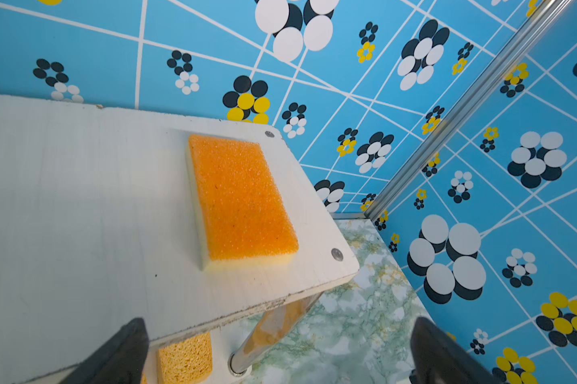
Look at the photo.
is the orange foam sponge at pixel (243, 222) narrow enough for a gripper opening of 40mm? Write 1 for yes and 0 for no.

0

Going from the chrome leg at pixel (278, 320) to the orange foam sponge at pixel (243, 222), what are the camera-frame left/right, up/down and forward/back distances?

left: 26mm, then up: 126mm, then back: 119mm

